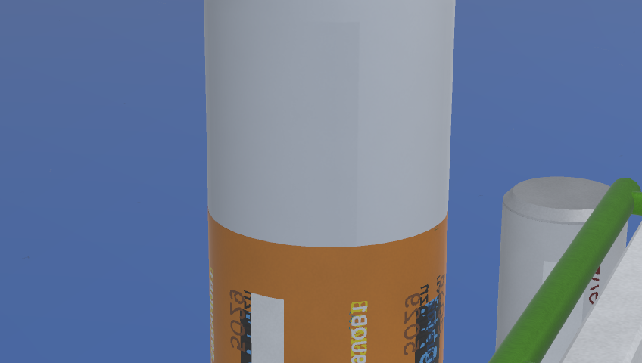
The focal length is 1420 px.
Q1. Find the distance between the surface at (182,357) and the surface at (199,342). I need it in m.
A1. 0.021 metres

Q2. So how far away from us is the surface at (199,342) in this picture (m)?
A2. 0.780 metres

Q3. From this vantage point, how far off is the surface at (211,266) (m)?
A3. 0.517 metres

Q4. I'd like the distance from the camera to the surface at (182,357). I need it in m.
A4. 0.761 metres

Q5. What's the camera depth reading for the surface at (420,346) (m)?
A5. 0.509 metres

